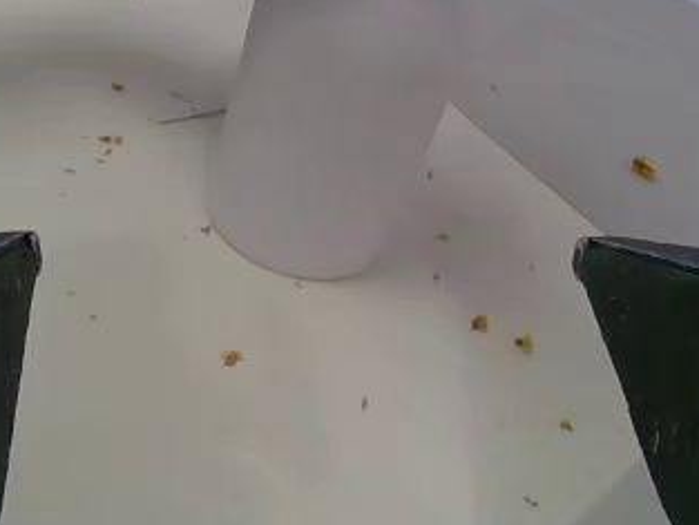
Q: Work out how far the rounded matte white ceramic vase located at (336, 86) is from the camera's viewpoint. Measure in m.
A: About 0.286m.
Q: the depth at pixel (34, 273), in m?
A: 0.097m from the camera.
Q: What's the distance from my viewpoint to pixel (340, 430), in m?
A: 0.294m from the camera.
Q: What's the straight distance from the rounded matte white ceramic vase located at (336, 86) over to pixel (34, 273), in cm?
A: Looks like 20.0cm.
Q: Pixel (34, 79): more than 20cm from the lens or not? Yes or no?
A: Yes
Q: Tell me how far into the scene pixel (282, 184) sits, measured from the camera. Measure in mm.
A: 310mm, roughly.
